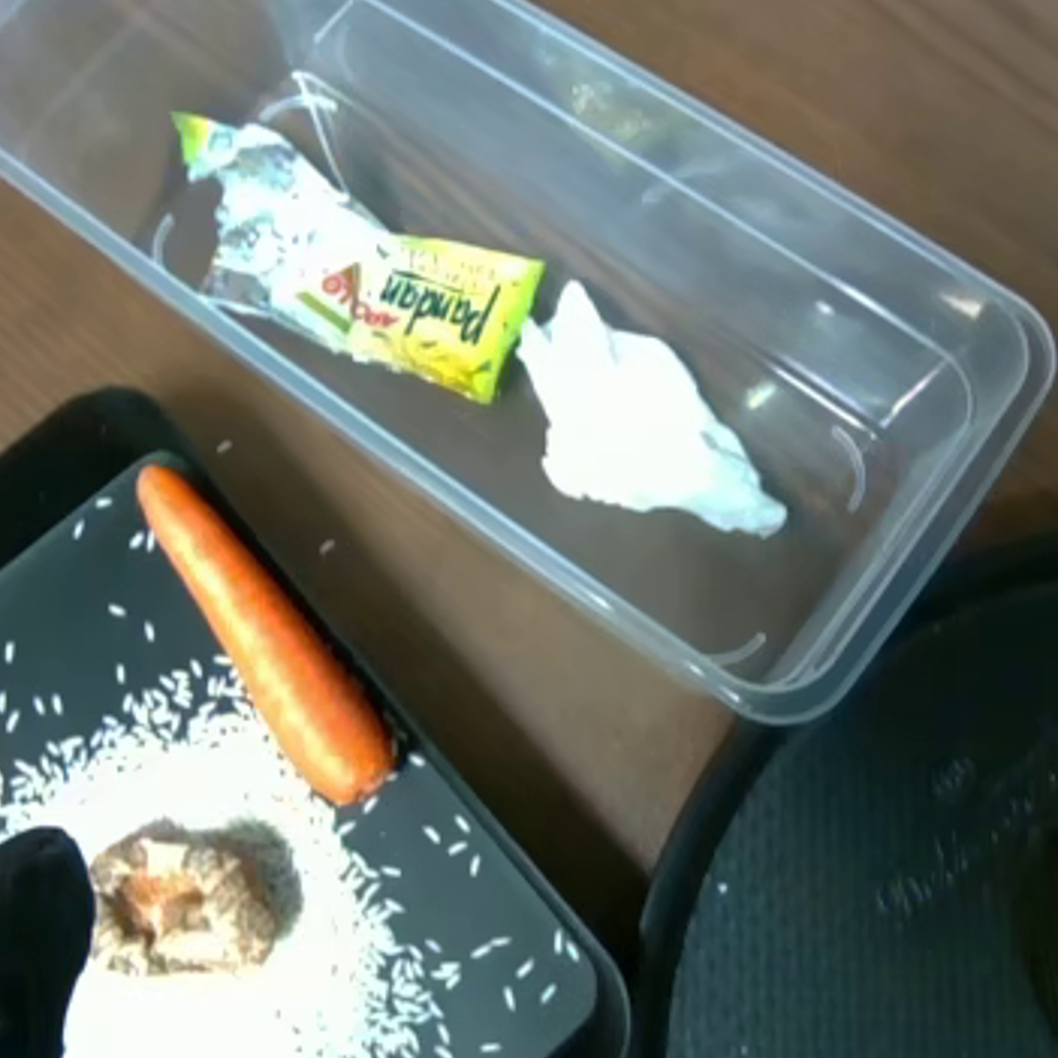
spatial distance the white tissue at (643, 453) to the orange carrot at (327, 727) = 5.2 inches
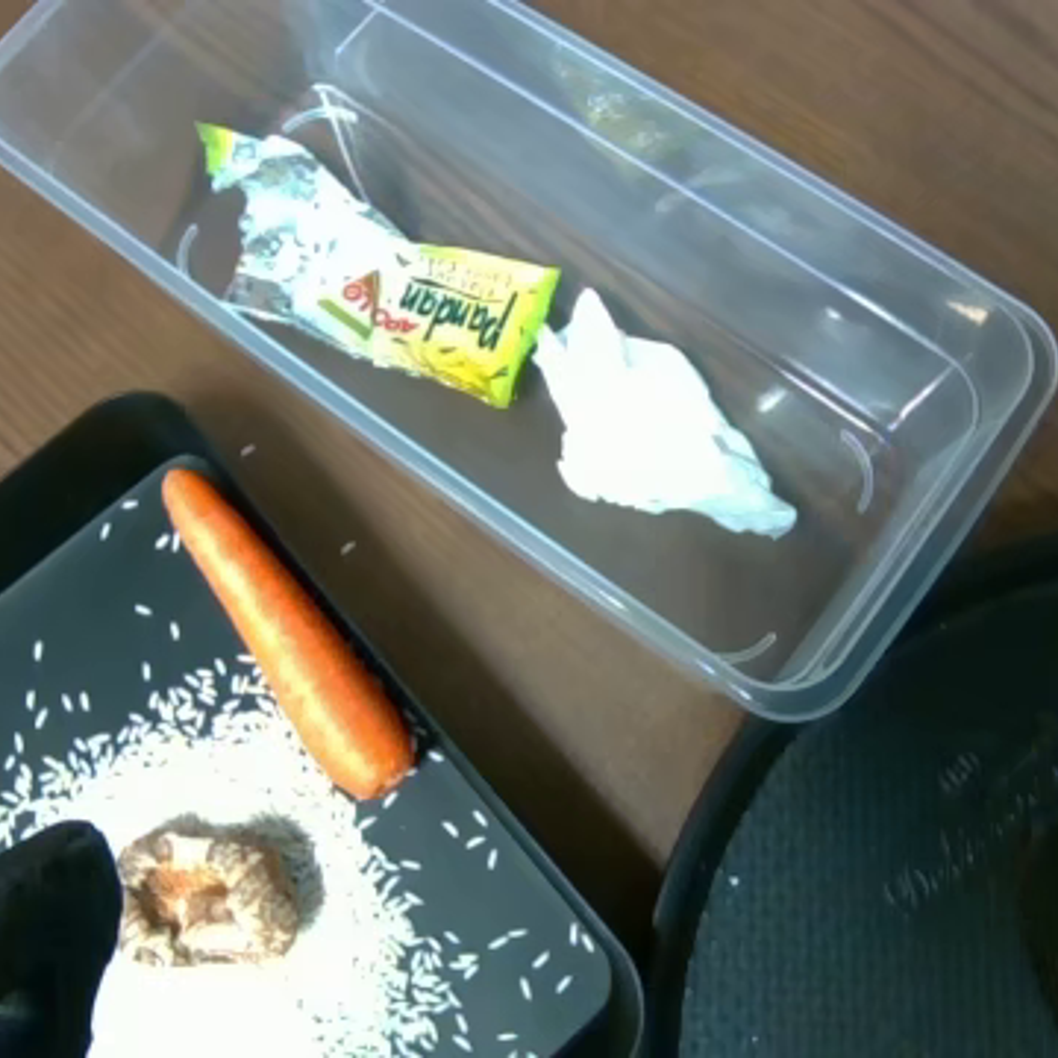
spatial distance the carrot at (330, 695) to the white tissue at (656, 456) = 5.1 inches
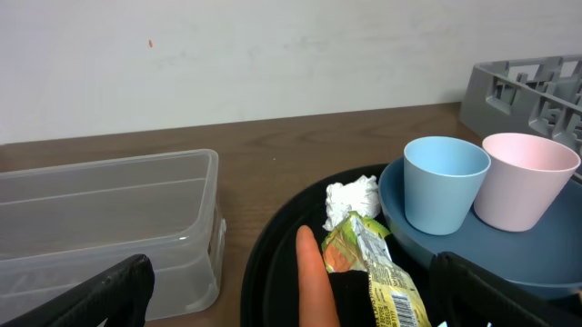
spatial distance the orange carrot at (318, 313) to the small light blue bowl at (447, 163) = 8.1 inches
